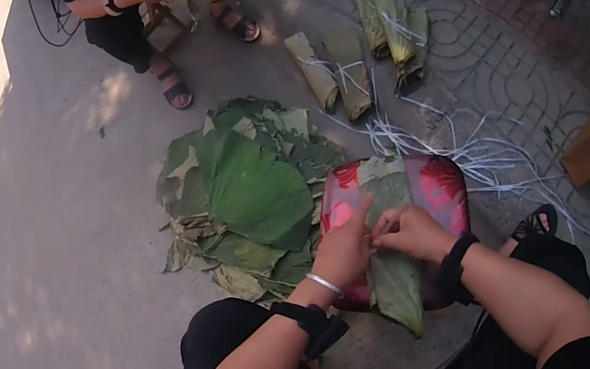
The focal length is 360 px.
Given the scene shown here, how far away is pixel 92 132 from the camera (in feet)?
4.325

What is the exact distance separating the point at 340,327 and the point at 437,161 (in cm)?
33.7

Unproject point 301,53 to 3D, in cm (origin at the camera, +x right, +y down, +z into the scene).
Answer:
(3.6, -42.2, 111.2)

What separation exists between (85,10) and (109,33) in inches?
4.17

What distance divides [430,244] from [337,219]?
0.202 metres

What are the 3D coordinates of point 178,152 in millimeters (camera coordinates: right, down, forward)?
(-366, -99, 1073)

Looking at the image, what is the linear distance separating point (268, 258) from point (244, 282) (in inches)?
4.02

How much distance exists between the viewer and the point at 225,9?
4.225ft

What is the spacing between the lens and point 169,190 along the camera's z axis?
103.0 centimetres

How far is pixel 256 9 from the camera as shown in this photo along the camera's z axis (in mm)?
1268

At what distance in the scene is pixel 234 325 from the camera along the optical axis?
460 mm

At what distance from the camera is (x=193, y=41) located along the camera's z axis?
131.4cm

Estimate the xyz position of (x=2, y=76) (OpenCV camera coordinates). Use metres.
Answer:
(-2.033, -0.759, 1.793)

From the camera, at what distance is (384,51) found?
3.191 ft

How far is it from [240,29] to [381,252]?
104.9 centimetres

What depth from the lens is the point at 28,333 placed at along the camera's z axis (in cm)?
106.8

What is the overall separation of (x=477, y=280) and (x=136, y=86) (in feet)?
4.601

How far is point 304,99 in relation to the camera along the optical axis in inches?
44.66
